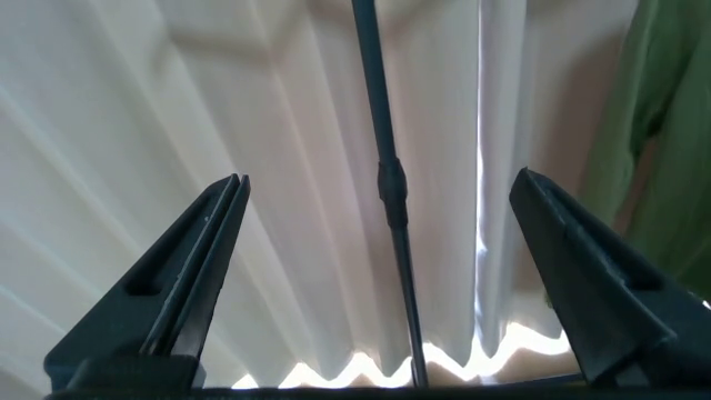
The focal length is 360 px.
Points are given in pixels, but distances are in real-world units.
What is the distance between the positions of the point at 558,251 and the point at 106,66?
55.9 centimetres

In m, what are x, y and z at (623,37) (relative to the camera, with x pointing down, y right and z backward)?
(-0.215, 0.367, -0.482)

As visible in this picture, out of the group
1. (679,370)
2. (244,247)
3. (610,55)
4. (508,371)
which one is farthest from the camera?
(508,371)

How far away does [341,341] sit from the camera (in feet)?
3.13

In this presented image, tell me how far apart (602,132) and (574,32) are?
5.49 inches

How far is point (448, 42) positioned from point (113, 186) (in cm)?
53.9

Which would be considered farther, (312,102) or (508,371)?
(508,371)

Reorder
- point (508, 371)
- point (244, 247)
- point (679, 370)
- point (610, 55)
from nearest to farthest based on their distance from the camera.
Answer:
point (679, 370) < point (610, 55) < point (244, 247) < point (508, 371)

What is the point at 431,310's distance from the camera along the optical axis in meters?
0.90

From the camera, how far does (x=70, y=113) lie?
500 mm

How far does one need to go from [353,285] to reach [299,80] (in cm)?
48.3

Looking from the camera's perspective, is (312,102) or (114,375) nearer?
(114,375)

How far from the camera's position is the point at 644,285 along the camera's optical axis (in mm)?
101

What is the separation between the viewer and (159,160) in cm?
57.2

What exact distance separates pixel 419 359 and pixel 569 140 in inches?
17.89

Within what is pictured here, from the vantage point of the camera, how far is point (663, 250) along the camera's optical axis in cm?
49.4

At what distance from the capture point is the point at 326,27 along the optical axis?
449 mm

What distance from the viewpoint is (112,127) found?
0.52m

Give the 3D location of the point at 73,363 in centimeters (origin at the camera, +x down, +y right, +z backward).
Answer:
(3.8, -6.3, -8.3)

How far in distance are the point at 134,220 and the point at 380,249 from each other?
44.2 cm

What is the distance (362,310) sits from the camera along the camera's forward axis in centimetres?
88.2

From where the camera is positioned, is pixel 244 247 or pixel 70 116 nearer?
pixel 70 116

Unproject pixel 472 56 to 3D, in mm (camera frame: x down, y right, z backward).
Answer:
(-183, 159, -470)
